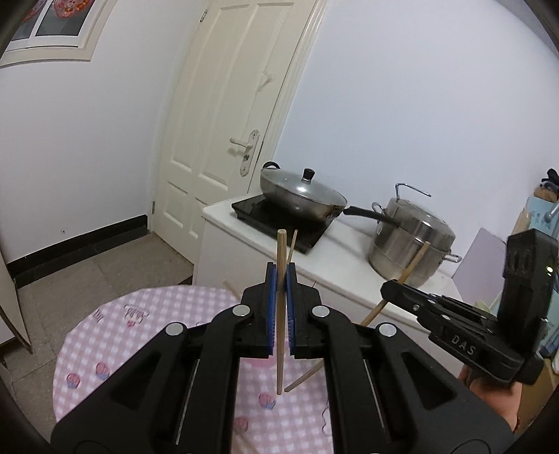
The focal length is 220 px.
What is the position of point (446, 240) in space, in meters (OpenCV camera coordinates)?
(0.508, 0.075, 0.518)

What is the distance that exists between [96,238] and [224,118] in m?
1.28

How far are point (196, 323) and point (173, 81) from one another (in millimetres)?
1525

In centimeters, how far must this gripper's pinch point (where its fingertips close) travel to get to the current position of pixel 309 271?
42.6

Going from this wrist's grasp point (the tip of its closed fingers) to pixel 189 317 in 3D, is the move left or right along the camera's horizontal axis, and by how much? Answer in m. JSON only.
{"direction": "left", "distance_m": 0.178}

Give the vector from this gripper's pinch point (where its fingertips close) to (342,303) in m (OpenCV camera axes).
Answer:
(0.160, 0.195, 0.386)

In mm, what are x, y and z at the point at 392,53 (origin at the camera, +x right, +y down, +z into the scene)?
(502, -731, 669)

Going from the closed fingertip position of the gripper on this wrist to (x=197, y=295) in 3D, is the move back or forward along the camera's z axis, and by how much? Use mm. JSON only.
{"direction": "forward", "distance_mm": 291}

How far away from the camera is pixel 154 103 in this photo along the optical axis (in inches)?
46.71

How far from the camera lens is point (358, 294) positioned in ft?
1.64

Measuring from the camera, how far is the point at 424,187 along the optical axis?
30.41 inches

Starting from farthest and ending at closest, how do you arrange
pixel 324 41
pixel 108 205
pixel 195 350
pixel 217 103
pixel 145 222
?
pixel 145 222, pixel 108 205, pixel 217 103, pixel 324 41, pixel 195 350

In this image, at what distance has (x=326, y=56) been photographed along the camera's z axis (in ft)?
2.61

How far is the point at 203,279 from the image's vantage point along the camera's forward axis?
0.71 m

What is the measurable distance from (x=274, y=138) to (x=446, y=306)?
98.6cm

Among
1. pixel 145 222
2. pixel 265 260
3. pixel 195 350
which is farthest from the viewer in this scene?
pixel 145 222

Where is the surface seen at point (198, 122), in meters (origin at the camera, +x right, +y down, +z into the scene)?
(-0.505, -0.567, 1.169)

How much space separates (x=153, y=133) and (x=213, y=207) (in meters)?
1.11

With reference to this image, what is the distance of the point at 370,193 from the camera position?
34.64 inches

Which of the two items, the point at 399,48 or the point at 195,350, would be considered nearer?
the point at 195,350

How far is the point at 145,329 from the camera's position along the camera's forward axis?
293 millimetres

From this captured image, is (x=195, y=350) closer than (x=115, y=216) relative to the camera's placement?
Yes

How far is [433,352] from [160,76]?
2013 millimetres

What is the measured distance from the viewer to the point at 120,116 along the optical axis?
1000mm

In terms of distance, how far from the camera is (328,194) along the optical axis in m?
0.74

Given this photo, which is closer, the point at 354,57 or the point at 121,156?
the point at 354,57

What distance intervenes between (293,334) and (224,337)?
0.083 ft
